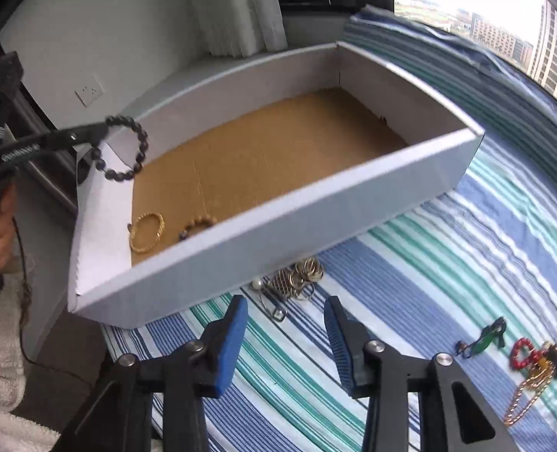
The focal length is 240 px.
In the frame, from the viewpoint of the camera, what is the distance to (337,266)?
228mm

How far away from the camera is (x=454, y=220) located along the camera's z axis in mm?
222

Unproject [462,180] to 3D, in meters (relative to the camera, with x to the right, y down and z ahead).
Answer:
(0.250, -0.067, 0.245)

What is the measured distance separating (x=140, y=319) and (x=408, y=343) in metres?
0.280

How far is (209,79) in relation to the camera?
0.311 meters

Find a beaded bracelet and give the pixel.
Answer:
(197, 226)

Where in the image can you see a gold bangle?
[147, 232]

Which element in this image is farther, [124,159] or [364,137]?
[124,159]

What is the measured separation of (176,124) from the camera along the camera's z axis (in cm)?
34.9

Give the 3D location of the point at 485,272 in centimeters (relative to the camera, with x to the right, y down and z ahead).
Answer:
(23.3, 4.9, 18.4)

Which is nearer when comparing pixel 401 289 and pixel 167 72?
pixel 401 289

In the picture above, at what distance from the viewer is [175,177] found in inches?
13.42

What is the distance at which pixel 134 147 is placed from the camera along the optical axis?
0.343m

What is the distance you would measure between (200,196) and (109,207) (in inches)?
5.50

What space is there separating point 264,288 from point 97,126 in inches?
8.78

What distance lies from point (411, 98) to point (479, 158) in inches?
5.94

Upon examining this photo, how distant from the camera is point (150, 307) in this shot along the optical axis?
0.200 meters

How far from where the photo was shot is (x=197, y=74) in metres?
0.603

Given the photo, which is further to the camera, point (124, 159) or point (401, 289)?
point (124, 159)
